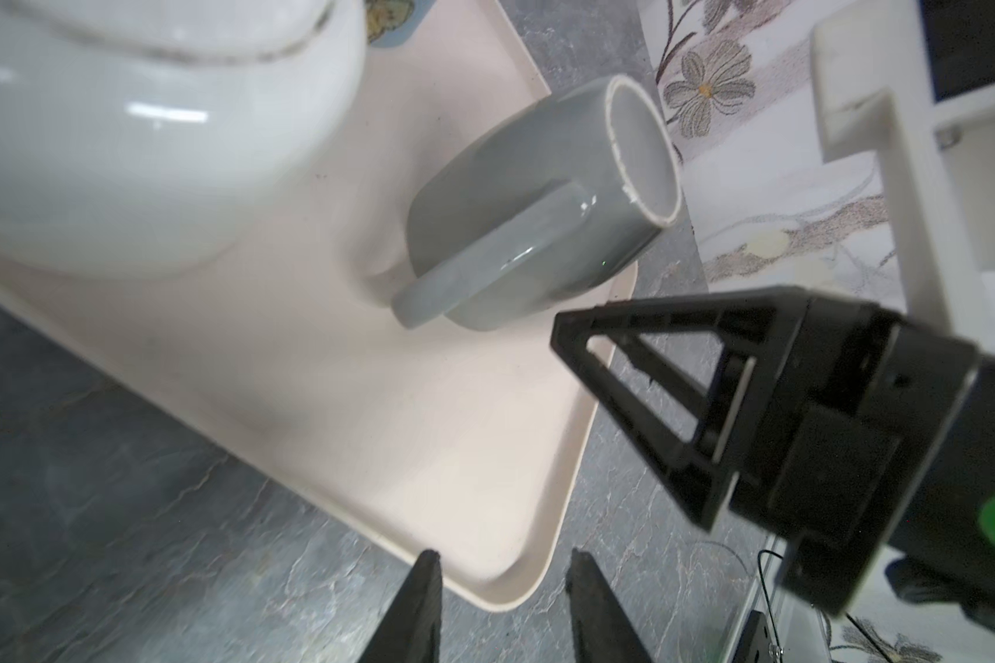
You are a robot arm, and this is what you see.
In the image, which vertical direction moves the gripper away from the mug at (545, 207)? -> down
which way should the gripper go, right or left, to line up with the beige tray at (424, 430)? -> left
is the claw on the left of the mug at (545, 207)? -> Yes
To drag the beige tray at (424, 430) across to the mug at (545, 207), does it go up or down in the image? -> up
